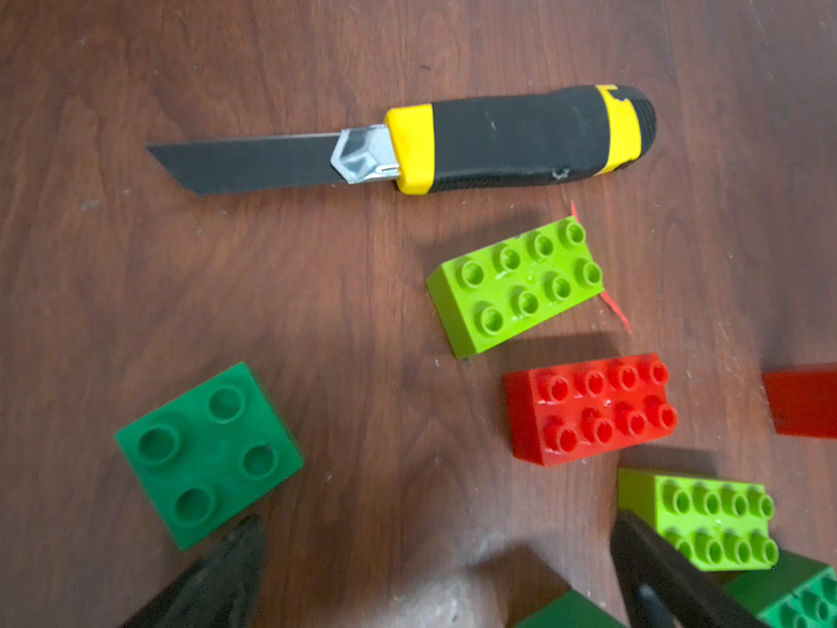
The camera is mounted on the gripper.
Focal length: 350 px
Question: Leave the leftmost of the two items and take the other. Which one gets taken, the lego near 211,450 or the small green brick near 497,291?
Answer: the small green brick

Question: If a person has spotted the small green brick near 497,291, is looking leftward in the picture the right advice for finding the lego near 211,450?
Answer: yes

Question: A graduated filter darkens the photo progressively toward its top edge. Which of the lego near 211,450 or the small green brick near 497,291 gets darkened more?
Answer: the small green brick

